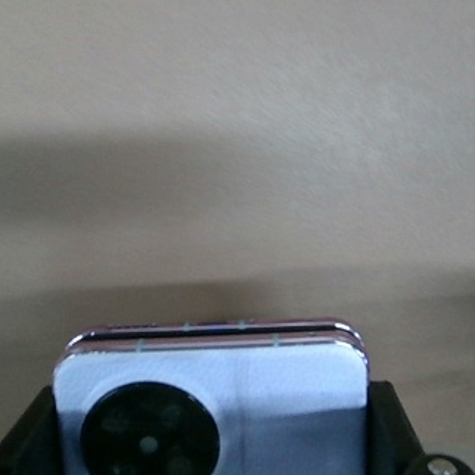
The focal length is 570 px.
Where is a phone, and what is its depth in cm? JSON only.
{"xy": [211, 432], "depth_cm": 12.6}
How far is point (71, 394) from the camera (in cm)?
12.7
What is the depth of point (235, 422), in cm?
12.8
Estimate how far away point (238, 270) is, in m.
0.204
